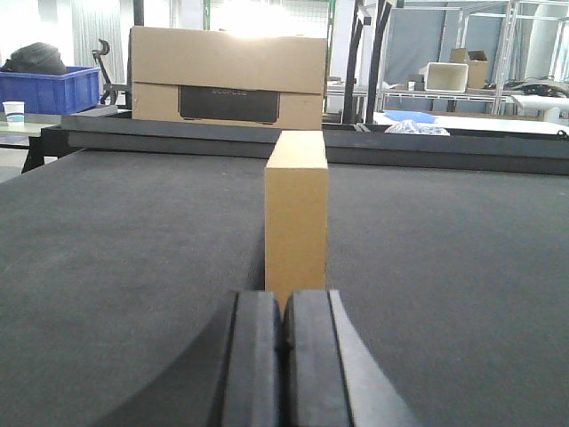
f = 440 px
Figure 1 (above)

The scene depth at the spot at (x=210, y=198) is 74.5 centimetres.
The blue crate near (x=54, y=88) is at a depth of 158.9 centimetres.
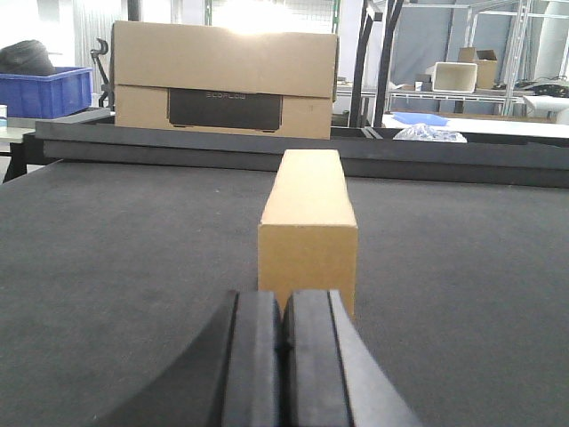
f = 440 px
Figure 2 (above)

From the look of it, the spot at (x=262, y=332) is 9.4 centimetres from the camera.
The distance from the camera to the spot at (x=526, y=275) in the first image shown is 53.4 centimetres.
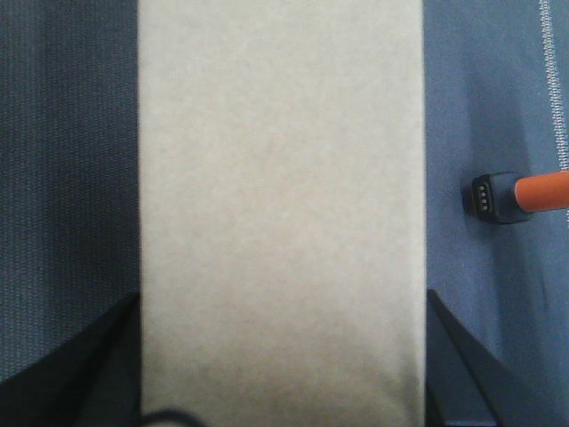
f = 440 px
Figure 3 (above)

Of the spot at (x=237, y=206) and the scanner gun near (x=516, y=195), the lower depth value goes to the spot at (x=237, y=206).
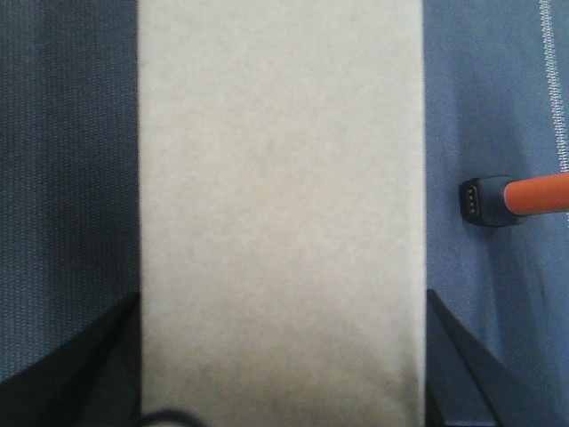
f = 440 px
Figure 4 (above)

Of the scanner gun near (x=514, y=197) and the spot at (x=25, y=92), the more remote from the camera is the scanner gun near (x=514, y=197).
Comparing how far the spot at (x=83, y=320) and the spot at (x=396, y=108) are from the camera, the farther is the spot at (x=83, y=320).
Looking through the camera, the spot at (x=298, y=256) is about 7.3 centimetres away.
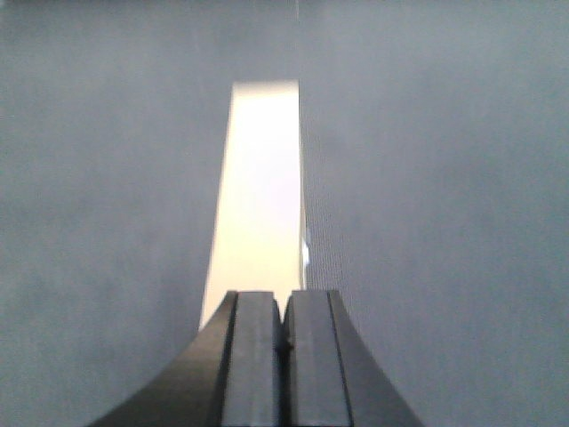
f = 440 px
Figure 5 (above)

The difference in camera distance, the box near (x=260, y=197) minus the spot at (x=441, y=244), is -16.2 centimetres.
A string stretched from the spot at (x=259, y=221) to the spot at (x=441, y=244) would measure 25.2 centimetres.
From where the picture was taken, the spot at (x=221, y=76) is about 63.6 centimetres away.
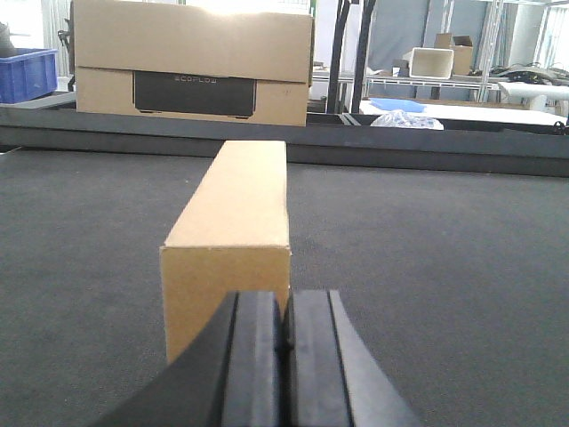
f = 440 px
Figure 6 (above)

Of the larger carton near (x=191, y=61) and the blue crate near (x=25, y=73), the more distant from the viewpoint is the blue crate.
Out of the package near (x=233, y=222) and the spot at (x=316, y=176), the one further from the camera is the spot at (x=316, y=176).
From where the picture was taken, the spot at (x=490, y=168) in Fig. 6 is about 92.9 centimetres away.
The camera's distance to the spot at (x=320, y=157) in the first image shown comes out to 39.3 centimetres.
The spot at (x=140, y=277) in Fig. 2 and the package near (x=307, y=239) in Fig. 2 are 29.8 centimetres apart.
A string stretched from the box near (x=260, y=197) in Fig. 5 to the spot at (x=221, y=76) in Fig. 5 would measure 39.9 centimetres.
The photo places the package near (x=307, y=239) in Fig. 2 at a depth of 23.5 centimetres.
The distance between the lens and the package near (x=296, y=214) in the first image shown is 36.5 centimetres.
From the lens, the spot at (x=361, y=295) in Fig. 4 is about 7.2 centimetres away.
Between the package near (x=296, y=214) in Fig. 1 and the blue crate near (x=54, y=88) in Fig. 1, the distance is 152.1 centimetres.
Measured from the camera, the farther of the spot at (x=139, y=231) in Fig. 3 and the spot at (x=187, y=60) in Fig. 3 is the spot at (x=139, y=231) in Fig. 3.
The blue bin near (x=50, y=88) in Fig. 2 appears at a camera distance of 147.4 centimetres.
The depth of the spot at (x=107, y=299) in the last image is 40.4 centimetres.
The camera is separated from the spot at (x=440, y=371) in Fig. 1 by 35.7 centimetres.
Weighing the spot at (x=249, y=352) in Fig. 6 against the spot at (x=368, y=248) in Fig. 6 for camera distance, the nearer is the spot at (x=249, y=352) in Fig. 6.
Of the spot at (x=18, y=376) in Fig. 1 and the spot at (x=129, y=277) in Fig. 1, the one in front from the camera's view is the spot at (x=18, y=376) in Fig. 1.
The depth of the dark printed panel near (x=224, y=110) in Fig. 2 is 92.6 centimetres.
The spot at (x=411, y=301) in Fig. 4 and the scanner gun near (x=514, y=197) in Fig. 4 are 26.4 centimetres apart.
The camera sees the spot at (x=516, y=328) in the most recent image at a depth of 40.4 centimetres.
